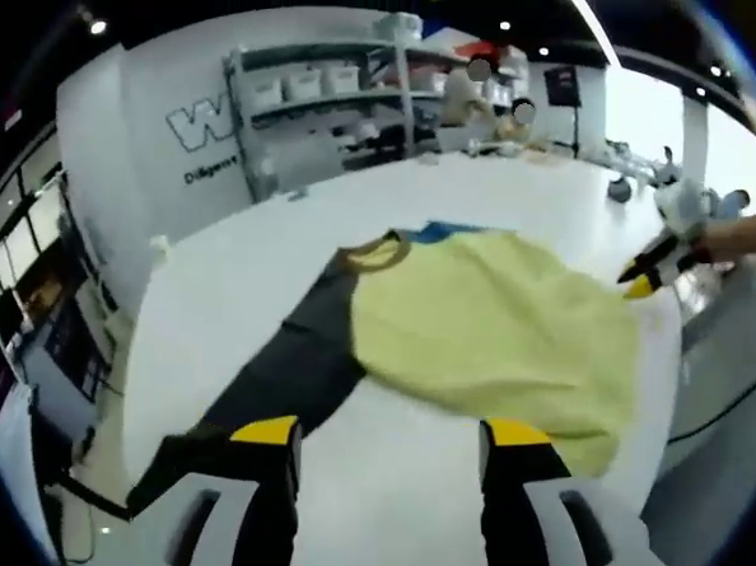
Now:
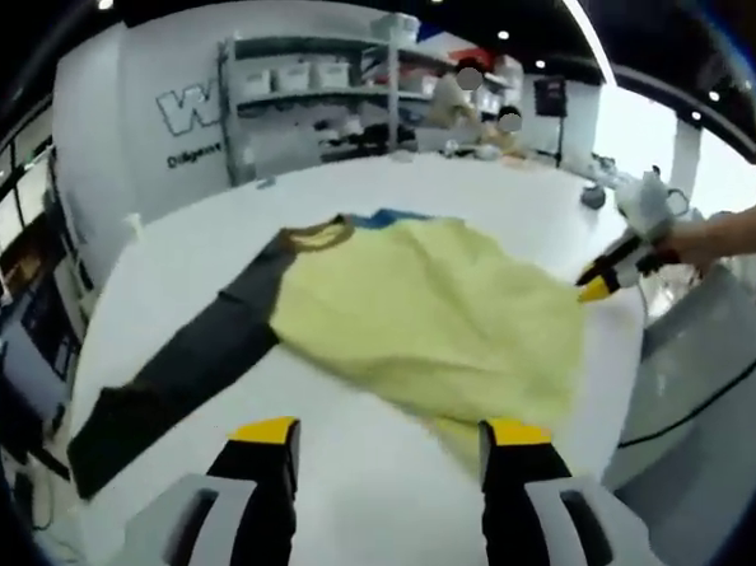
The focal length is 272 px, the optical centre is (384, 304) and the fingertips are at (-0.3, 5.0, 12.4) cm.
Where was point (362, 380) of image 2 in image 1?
[457, 408]
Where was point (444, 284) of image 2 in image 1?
[511, 299]
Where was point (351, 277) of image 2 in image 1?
[421, 298]
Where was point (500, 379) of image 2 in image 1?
[576, 393]
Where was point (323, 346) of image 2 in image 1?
[413, 375]
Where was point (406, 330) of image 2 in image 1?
[487, 351]
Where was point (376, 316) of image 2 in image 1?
[455, 338]
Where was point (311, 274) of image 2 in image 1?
[377, 296]
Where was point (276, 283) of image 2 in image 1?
[346, 309]
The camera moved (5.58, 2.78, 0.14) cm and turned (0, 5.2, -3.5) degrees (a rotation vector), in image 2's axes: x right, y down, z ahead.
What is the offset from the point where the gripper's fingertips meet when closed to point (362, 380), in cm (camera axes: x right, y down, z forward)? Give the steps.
In image 1: (457, 408)
Lens distortion: too large to triangulate
Depth by eye ≈ 21.9 cm
Right of the camera ≈ -1.9 cm
Down from the camera ≈ 6.3 cm
From the fingertips = (right, down, depth) − fingertips = (-1.9, 6.3, 21.9) − (-0.3, 5.0, 12.4) = (-1.6, 1.3, 9.5) cm
Between the fingers? no
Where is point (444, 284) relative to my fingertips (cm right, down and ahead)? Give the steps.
In image 1: (511, 299)
Lens distortion: too large to triangulate
Depth by eye ≈ 32.4 cm
Right of the camera ≈ 7.3 cm
Down from the camera ≈ -2.5 cm
From the fingertips = (right, down, depth) − fingertips = (7.3, -2.5, 32.4) − (-0.3, 5.0, 12.4) = (7.6, -7.5, 20.0) cm
Between the fingers? no
